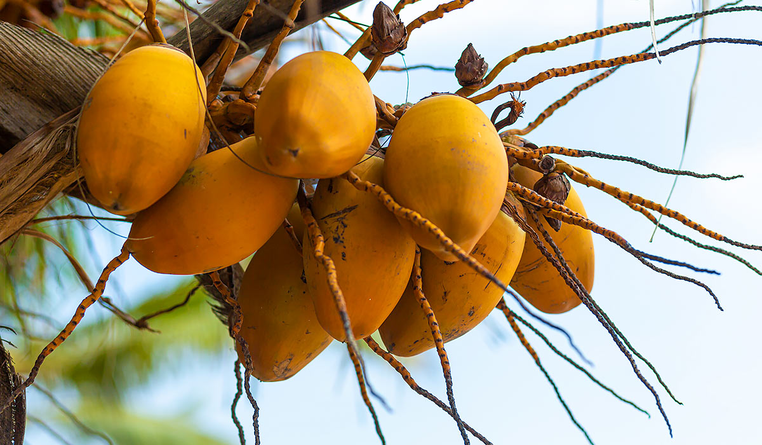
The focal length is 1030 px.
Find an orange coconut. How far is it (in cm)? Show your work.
Location: (358, 253)
Edges: (355, 166), (359, 337)
Apparent size = √((359 - 355)² + (337 - 166)²) = 171 px
Physical size ≈ 19.5 cm
Distance = focal length × physical size / apparent size = 1030 × 19.5 / 171 = 117.5 cm
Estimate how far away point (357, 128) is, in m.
1.11
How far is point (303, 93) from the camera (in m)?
1.08
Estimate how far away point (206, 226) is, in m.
1.15
